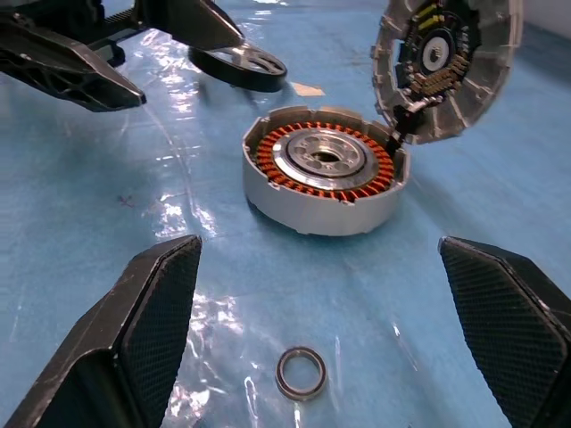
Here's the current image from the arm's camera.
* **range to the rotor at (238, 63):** 27.6cm
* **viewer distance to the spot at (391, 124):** 20.8cm
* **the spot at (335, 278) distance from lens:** 17.3cm
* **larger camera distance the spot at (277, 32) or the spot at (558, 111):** the spot at (277, 32)
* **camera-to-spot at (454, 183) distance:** 23.5cm
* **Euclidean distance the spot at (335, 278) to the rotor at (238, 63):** 19.3cm
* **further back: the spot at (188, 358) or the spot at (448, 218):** the spot at (448, 218)
